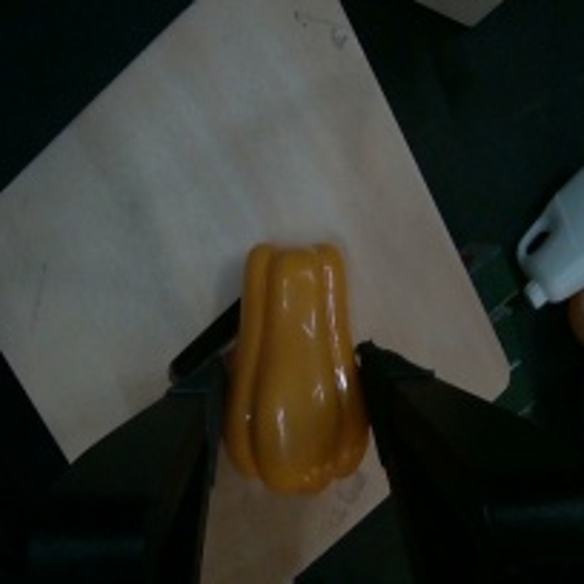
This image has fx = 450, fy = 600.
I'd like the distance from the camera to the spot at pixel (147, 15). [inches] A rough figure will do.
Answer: 10
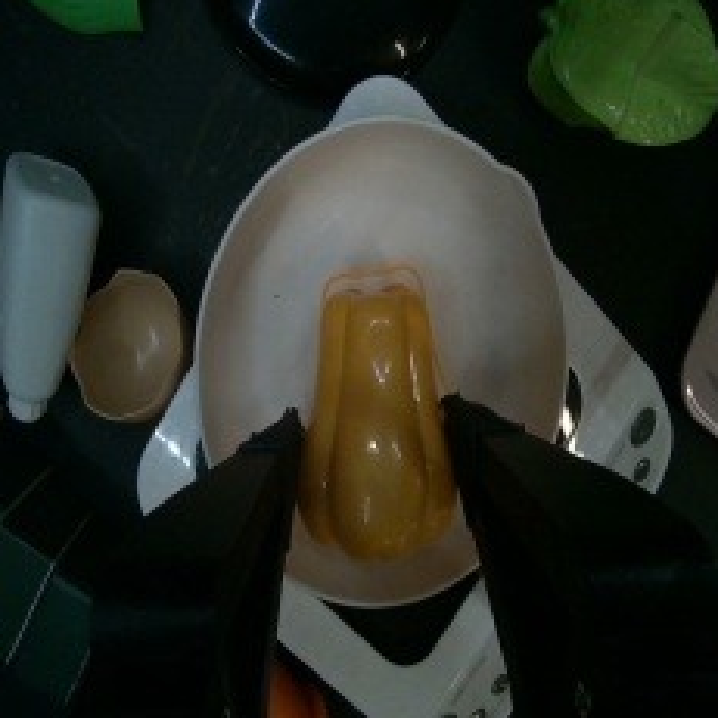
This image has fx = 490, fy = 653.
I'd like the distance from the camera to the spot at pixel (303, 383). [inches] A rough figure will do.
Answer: 7
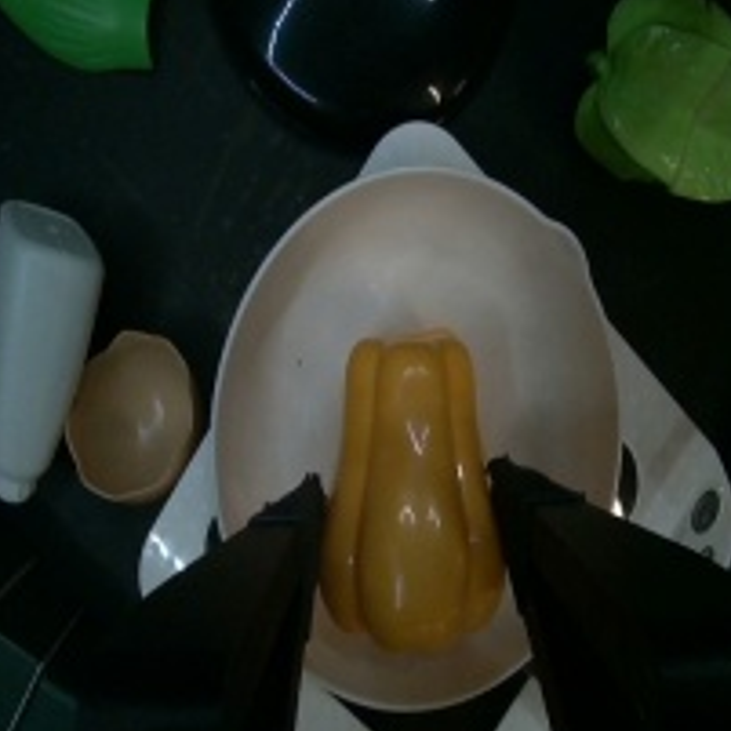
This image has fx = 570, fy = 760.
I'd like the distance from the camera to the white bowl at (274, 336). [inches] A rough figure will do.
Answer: 7
